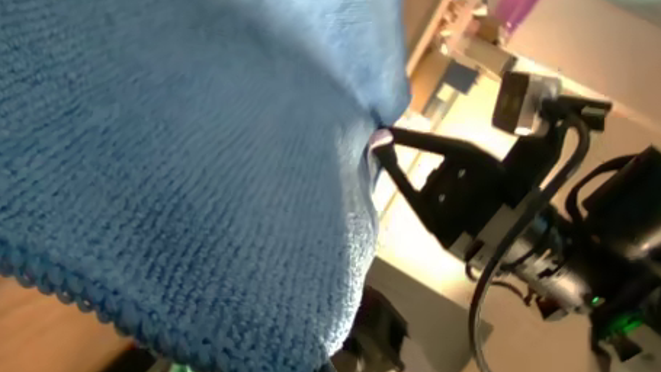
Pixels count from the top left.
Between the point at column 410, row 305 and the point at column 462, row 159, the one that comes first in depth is the point at column 462, row 159.
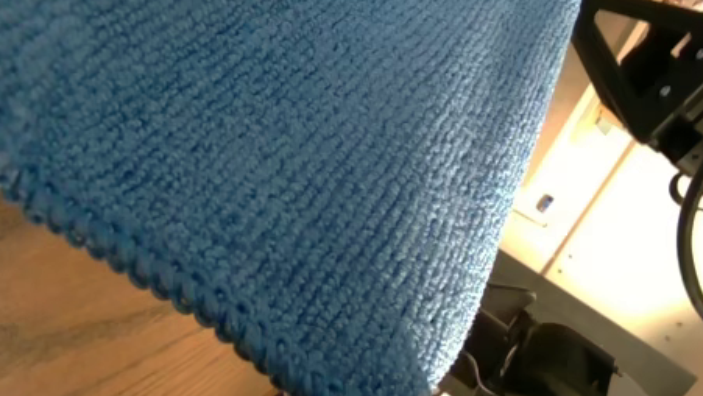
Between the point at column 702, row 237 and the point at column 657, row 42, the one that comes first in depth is the point at column 657, row 42.
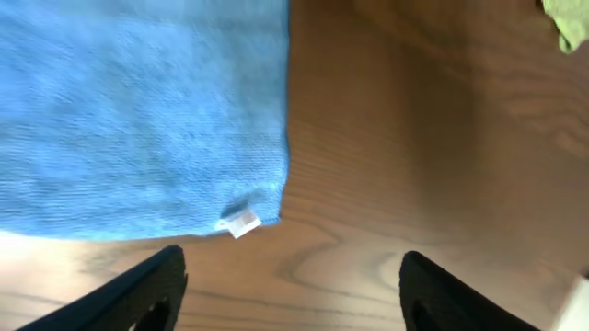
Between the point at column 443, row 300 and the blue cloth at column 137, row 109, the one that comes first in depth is the point at column 443, row 300.
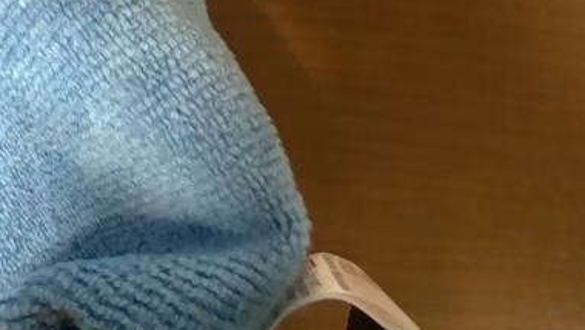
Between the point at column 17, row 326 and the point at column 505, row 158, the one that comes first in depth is the point at column 17, row 326.
